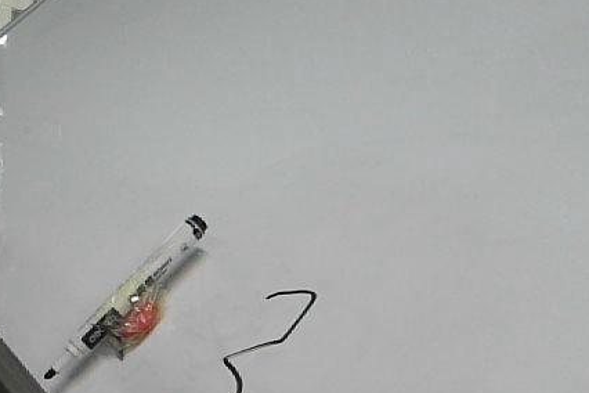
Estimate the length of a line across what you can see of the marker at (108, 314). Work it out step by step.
True span ≈ 13.7 cm
Edge pixels: (45, 378), (202, 221)
Span in the image = √((202 − 45)² + (378 − 221)²) = 222 px
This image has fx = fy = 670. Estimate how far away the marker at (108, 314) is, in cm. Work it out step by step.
Distance = focal length × true span ÷ span in the image = 670 × 13.7 ÷ 222 = 41.3 cm
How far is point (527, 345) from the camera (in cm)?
31.0
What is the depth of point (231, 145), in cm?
51.0
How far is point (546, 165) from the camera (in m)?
0.37
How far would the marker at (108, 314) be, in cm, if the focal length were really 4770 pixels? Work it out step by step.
Distance = focal length × true span ÷ span in the image = 4770 × 13.7 ÷ 222 = 294.4 cm
